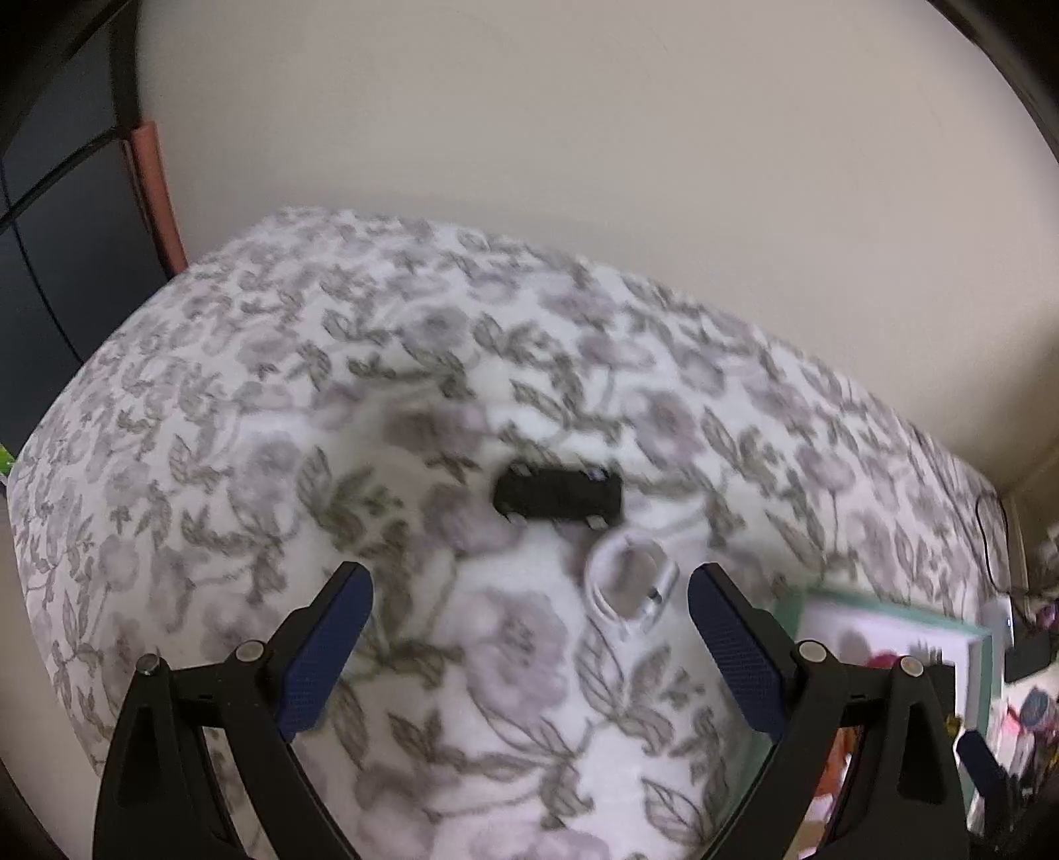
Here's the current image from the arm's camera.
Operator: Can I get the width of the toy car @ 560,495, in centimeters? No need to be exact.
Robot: 3 cm
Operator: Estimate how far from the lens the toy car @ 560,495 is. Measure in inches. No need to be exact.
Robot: 9 in
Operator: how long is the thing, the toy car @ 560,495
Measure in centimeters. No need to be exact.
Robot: 7 cm
